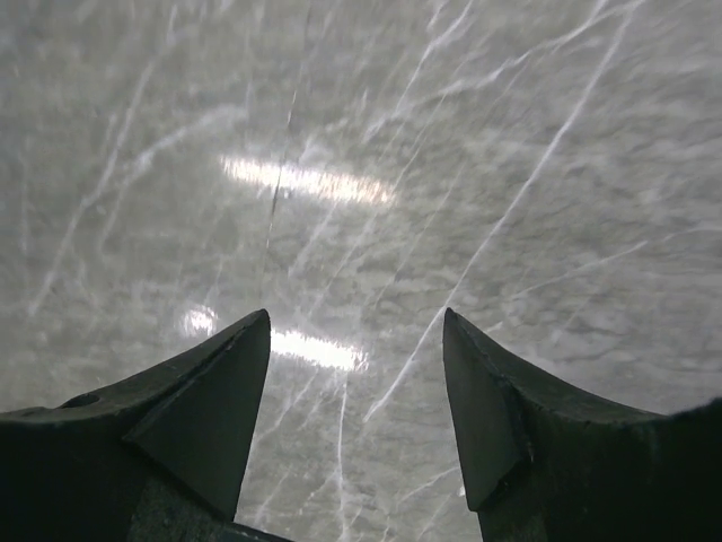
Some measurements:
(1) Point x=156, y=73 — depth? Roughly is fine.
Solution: Estimated at 0.34 metres.
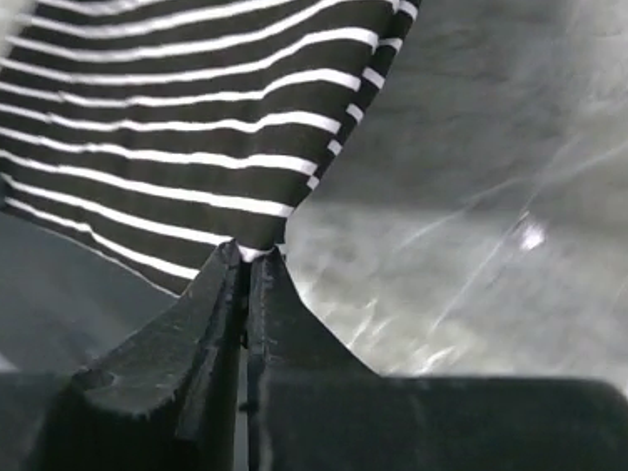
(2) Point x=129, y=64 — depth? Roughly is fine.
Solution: Estimated at 0.24 metres.
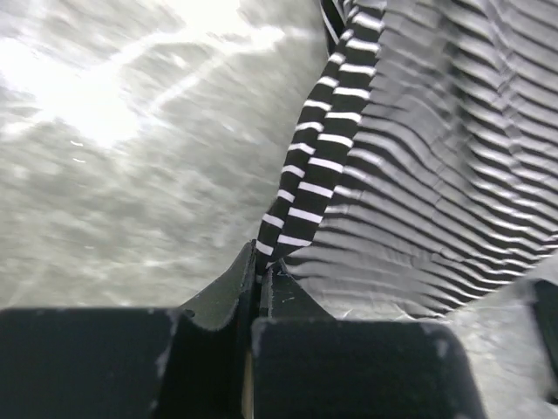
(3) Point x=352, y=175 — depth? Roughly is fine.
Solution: Estimated at 0.25 metres.
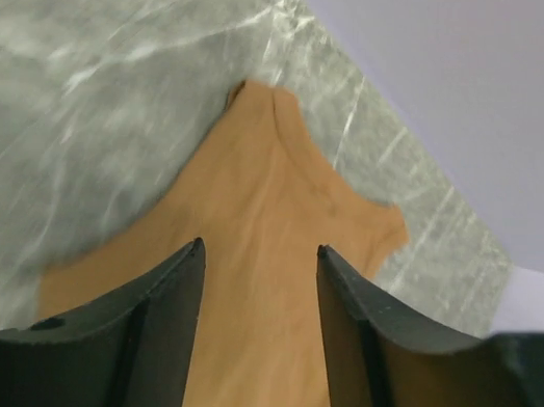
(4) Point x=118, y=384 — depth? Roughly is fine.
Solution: Estimated at 0.07 metres.
